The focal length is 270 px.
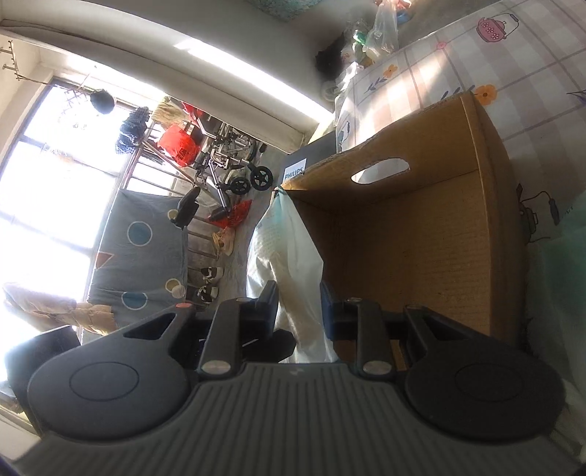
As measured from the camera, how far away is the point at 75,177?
2110 mm

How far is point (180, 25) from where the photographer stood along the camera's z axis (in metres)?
1.202

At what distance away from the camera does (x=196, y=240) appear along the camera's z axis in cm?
264.9

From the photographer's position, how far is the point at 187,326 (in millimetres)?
76

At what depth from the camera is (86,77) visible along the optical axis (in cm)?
190.5

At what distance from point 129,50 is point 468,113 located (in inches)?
78.90

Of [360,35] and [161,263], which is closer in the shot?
[360,35]

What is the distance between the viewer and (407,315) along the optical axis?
0.083 m

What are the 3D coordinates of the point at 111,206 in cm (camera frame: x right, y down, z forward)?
(-190.0, -20.9, 231.5)

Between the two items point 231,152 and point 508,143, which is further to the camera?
point 231,152

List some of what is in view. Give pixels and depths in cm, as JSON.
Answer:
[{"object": "bag", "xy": [282, 253], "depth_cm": 13.8}, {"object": "box", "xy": [421, 238], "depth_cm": 32.8}]

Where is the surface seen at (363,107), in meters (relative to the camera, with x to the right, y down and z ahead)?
(0.143, -0.260, 0.541)

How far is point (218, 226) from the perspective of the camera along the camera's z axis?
2.519m

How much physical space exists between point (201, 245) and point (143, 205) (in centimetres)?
72.7

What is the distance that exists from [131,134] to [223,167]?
1.011 meters

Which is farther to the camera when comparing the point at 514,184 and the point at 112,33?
the point at 112,33

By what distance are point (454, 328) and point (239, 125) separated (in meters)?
1.894

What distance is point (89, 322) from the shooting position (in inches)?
54.80
